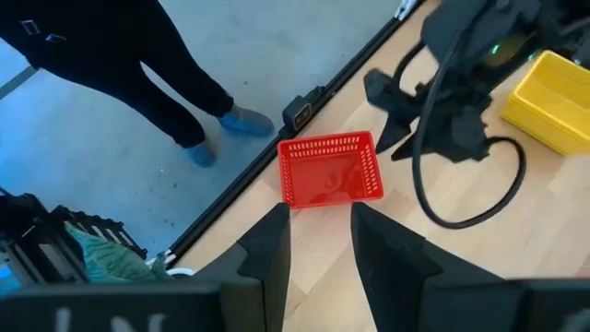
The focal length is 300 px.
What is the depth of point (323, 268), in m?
0.475
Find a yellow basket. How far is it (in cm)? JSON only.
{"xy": [549, 98], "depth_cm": 52.8}
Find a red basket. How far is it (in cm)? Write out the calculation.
Location: (328, 164)
Edge pixels: (326, 136), (334, 204)
Size in pixels = √((334 - 326)² + (204 - 136)²) = 68 px
Actual size ≈ 11.7 cm
Depth = focal length × actual size / size in pixels = 300 × 11.7 / 68 = 51.6 cm
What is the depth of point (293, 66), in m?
1.633
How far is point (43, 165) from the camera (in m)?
1.561
